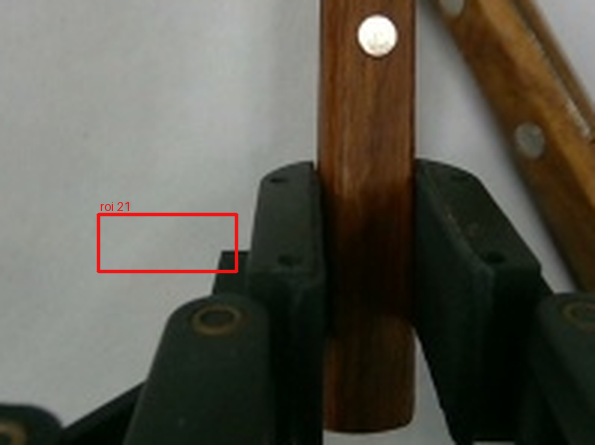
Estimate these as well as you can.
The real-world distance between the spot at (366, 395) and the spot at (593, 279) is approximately 5.0 cm.
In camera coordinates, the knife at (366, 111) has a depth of 8.5 cm.
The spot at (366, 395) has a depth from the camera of 9.0 cm.
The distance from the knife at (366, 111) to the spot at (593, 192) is 4.7 cm.
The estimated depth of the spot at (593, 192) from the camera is 10.7 cm.
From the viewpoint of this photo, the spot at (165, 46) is 12.0 cm away.
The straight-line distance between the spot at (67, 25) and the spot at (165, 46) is 1.9 cm.
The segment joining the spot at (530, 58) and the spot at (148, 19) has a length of 6.9 cm.
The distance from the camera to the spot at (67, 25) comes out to 12.1 cm.
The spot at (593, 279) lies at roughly 11.4 cm from the camera.
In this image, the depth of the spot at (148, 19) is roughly 11.9 cm.
